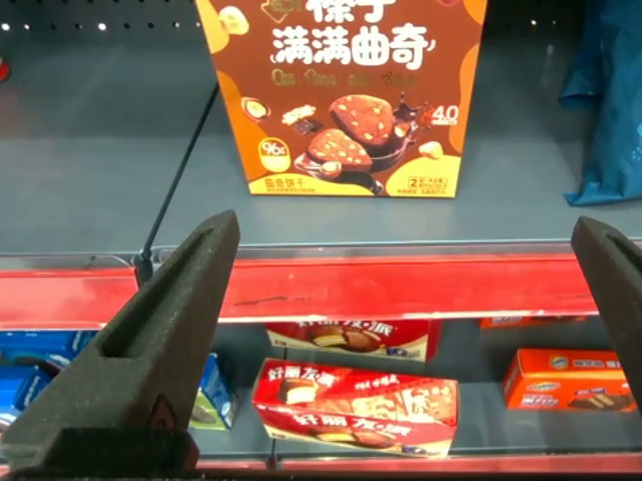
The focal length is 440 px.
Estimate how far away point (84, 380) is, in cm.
6.9
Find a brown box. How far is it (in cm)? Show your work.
Position in the image: (345, 72)
Edges: (225, 98), (470, 98)
Apparent span = 470 - 225 = 245 px
Actual span ≈ 13.0 cm
Depth = focal length × actual span / apparent span = 440 × 13.0 / 245 = 23.3 cm
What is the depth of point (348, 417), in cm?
49.0
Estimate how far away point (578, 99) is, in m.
0.364
